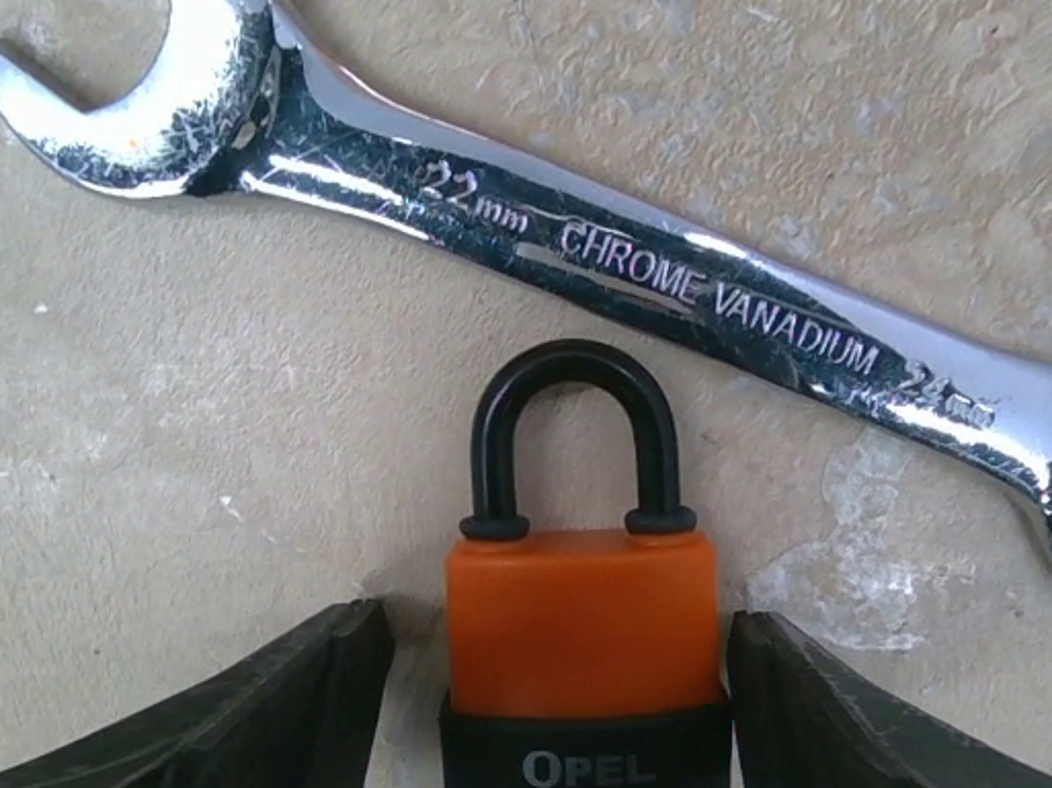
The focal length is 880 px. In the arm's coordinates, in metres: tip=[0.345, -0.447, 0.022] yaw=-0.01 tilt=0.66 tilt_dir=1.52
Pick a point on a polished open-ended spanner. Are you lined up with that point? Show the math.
Polished open-ended spanner: pixel (681, 331)
Spot straight below the gripper: (554, 626)
Gap right in the image: about 0.021 m
Gap up in the image: about 0.048 m
Image right, in the arm's axes = (cos(yaw), sin(yaw)) = (cos(-0.01), sin(-0.01)) = (1.000, -0.010)
Image up, in the arm's axes = (-sin(yaw), cos(yaw)) = (0.010, 1.000)
Move = gap right * image right + gap up * image up = 0.021 * (1.000, -0.010) + 0.048 * (0.010, 1.000) = (0.021, 0.048) m
Target = tip + move = (0.345, -0.447) + (0.021, 0.048) = (0.366, -0.399) m
Distance to move = sqrt(0.021^2 + 0.048^2) = 0.052 m
Lined up (within 0.02 m)? 0.052 >= 0.02, so no
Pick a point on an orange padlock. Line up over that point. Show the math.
Orange padlock: pixel (581, 639)
Spot straight below the gripper: (554, 626)
Gap right in the image: about 0.005 m
Gap up in the image: about 0.003 m
Image right, in the arm's axes = (cos(yaw), sin(yaw)) = (cos(-0.01), sin(-0.01)) = (1.000, -0.010)
Image up, in the arm's axes = (-sin(yaw), cos(yaw)) = (0.010, 1.000)
Move = gap right * image right + gap up * image up = 0.005 * (1.000, -0.010) + 0.003 * (0.010, 1.000) = (0.005, 0.003) m
Target = tip + move = (0.345, -0.447) + (0.005, 0.003) = (0.350, -0.444) m
Distance to move = sqrt(0.005^2 + 0.003^2) = 0.006 m
Lined up to begin with (within 0.02 m)? 0.006 < 0.02, so yes
